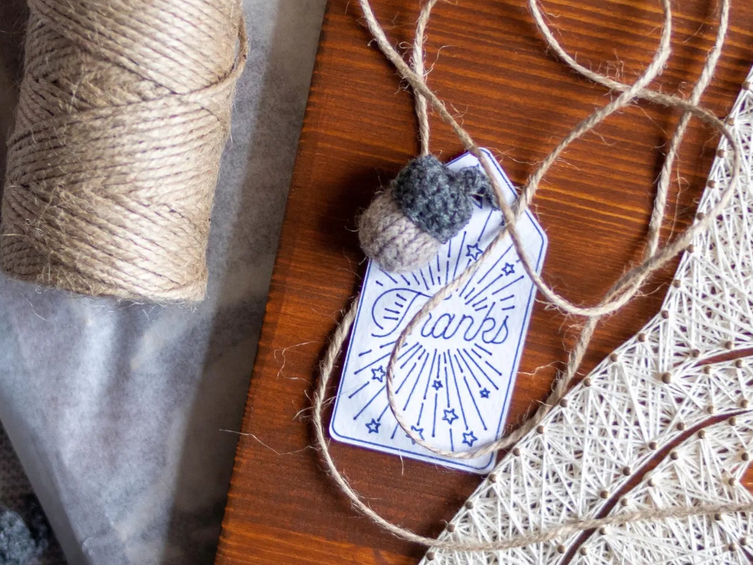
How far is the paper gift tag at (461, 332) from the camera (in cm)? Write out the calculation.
Edge pixels: (475, 202), (415, 458)
Real size ≈ 7.7 cm
Apparent size = sqrt((475 - 415)^2 + (458 - 202)^2) = 263 px
Focal length ≈ 2190 px
Depth = focal length * real size / apparent size = 2190 * 7.7 / 263 = 64.1 cm
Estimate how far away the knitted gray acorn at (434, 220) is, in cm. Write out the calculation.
Edge pixels: (369, 258), (479, 167)
Real size ≈ 4.0 cm
Apparent size = sqrt((479 - 369)^2 + (258 - 167)^2) = 143 px
Depth = focal length * real size / apparent size = 2190 * 4.0 / 143 = 61.3 cm
